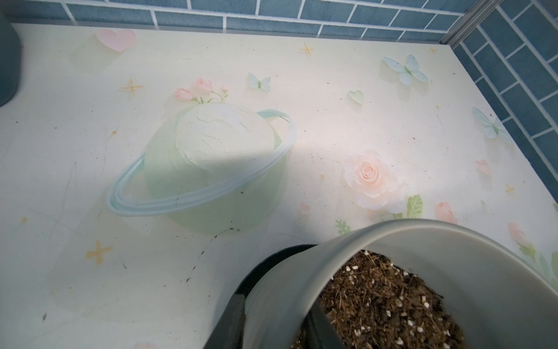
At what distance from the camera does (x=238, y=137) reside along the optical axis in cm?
29.6

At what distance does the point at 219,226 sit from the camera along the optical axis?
0.247 metres

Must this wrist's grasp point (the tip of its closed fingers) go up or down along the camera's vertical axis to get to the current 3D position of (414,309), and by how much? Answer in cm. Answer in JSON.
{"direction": "down", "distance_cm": 3.1}

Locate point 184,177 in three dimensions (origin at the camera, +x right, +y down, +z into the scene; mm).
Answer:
(-117, -12, 258)

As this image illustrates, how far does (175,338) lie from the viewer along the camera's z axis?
0.201m

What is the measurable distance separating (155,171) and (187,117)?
0.089m

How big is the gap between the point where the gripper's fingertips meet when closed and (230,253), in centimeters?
15.5

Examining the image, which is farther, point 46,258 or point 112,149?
point 112,149

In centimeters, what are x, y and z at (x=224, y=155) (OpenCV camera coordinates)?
(-7.0, -4.1, 28.1)

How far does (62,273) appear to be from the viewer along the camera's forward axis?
199 millimetres

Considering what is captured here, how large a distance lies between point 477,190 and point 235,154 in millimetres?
462

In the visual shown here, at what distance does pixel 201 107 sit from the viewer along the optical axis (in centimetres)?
30.0

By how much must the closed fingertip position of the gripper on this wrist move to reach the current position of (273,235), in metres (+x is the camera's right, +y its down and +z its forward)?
(0.001, 0.010, 0.163)

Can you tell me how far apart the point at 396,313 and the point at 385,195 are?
0.219 m

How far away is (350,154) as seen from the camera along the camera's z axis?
1.095ft

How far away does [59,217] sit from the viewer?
214 millimetres

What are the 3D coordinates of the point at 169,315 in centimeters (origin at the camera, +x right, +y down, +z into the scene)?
(-10.9, 12.7, 20.7)

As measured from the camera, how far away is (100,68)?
0.286 metres

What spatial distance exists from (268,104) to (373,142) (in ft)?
0.654

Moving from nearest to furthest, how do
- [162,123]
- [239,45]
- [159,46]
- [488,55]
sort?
[162,123], [159,46], [239,45], [488,55]

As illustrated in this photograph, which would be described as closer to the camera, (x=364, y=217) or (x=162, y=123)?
(x=162, y=123)

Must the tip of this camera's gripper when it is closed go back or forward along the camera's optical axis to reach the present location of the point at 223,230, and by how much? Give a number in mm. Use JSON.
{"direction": "forward", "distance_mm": 151}

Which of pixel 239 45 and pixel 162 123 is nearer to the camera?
pixel 162 123

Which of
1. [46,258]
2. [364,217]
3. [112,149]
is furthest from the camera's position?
[364,217]

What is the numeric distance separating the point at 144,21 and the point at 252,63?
202mm

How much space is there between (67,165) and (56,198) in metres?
0.038

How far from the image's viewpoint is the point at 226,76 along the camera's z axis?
1.091ft
